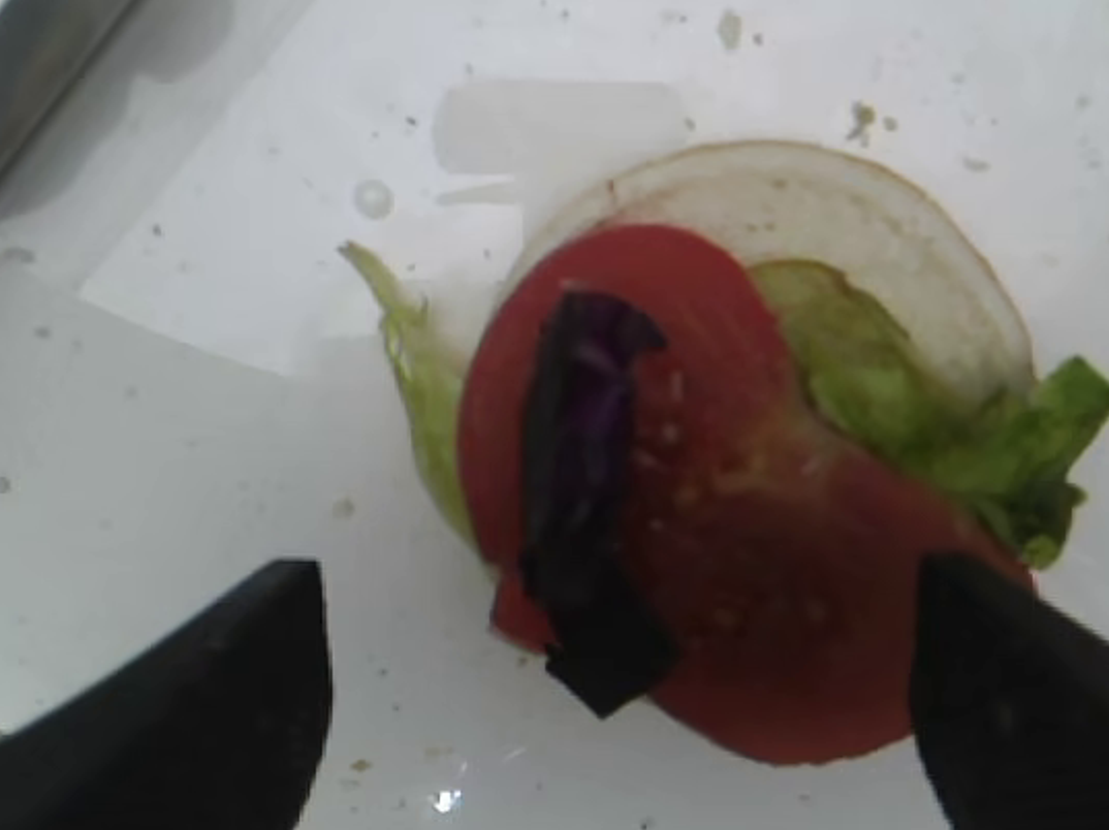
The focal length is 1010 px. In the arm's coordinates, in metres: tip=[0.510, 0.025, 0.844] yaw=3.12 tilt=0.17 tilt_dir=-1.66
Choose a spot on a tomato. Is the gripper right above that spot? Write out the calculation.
Tomato: at (727, 546)
Spot straight below the gripper: (620, 569)
Error right in the picture ≈ 0.015 m
Error up in the picture ≈ 0.002 m
Picture right, in the arm's axes = (cos(yaw), sin(yaw)) = (cos(3.12), sin(3.12)) = (-1.000, 0.022)
Picture up, in the arm's axes = (-sin(yaw), cos(yaw)) = (-0.022, -1.000)
Move = error right × picture right + error up × picture up = 0.015 × (-1.000, 0.022) + 0.002 × (-0.022, -1.000) = (-0.015, -0.002) m
Target = tip + move = (0.510, 0.025) + (-0.015, -0.002) = (0.495, 0.023) m
Distance to move = √((-0.015)² + (-0.002)²) = 0.015 m
Lined up (within 0.02 m)? 0.015 < 0.02, so yes
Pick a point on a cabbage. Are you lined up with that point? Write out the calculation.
Cabbage: at (587, 492)
Spot straight below the gripper: (620, 569)
Error right in the picture ≈ -0.004 m
Error up in the picture ≈ 0.013 m
Picture right, in the arm's axes = (cos(yaw), sin(yaw)) = (cos(3.12), sin(3.12)) = (-1.000, 0.022)
Picture up, in the arm's axes = (-sin(yaw), cos(yaw)) = (-0.022, -1.000)
Move = error right × picture right + error up × picture up = -0.004 × (-1.000, 0.022) + 0.013 × (-0.022, -1.000) = (0.004, -0.013) m
Target = tip + move = (0.510, 0.025) + (0.004, -0.013) = (0.514, 0.012) m
Distance to move = √(0.004² + (-0.013)²) = 0.014 m
Lined up (within 0.02 m)? 0.014 < 0.02, so yes
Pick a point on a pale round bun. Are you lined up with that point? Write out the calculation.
Pale round bun: at (893, 257)
Spot straight below the gripper: (620, 569)
Error right in the picture ≈ 0.040 m
Error up in the picture ≈ 0.041 m
Picture right, in the arm's axes = (cos(yaw), sin(yaw)) = (cos(3.12), sin(3.12)) = (-1.000, 0.022)
Picture up, in the arm's axes = (-sin(yaw), cos(yaw)) = (-0.022, -1.000)
Move = error right × picture right + error up × picture up = 0.040 × (-1.000, 0.022) + 0.041 × (-0.022, -1.000) = (-0.041, -0.040) m
Target = tip + move = (0.510, 0.025) + (-0.041, -0.040) = (0.469, -0.015) m
Distance to move = √((-0.041)² + (-0.040)²) = 0.057 m
Lined up (within 0.02 m)? 0.057 ≥ 0.02, so no
